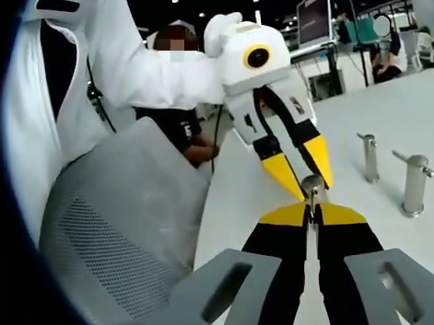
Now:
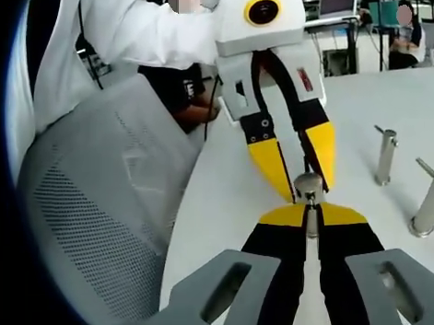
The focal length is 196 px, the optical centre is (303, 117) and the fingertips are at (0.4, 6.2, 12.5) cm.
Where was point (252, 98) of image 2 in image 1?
[258, 125]
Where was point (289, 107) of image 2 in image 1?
[288, 129]
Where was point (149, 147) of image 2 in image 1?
[163, 182]
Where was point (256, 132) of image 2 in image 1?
[267, 150]
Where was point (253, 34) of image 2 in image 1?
[252, 76]
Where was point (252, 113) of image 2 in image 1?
[261, 137]
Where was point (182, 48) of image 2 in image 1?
[189, 91]
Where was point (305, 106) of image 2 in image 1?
[300, 126]
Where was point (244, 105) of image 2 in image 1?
[253, 132]
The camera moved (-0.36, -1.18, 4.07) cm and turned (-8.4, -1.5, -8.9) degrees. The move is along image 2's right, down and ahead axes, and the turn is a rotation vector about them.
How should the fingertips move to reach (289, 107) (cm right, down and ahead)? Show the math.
Match in image 1: (288, 129)
Lens distortion: small
Without the rotation = (288, 129) rotated by (8.4, 1.5, 8.9) degrees = (294, 98)
Parallax in y = 98 - 107 = -9 px, too small to triangulate
Depth by eye ≈ 16.1 cm
Right of the camera = (x - centre x) * depth / focal length = (289 - 303) * 16.1 / 196 = -1.2 cm
Down from the camera = (y - centre y) * depth / focal length = (107 - 117) * 16.1 / 196 = -0.8 cm
Offset = (right, down, depth) - fingertips = (-1.2, -0.8, 16.1) - (0.4, 6.2, 12.5) = (-1.6, -7.0, 3.6) cm
Would closing now pinch that exact spot? no
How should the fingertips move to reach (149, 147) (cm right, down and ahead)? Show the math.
Match in image 1: (163, 182)
Lens distortion: too large to triangulate
Depth by eye ≈ 20.7 cm
Right of the camera ≈ -21.3 cm
Down from the camera ≈ 4.2 cm
Offset = (right, down, depth) - fingertips = (-21.3, 4.2, 20.7) - (0.4, 6.2, 12.5) = (-21.7, -2.0, 8.2) cm
Would closing now pinch that exact spot? no
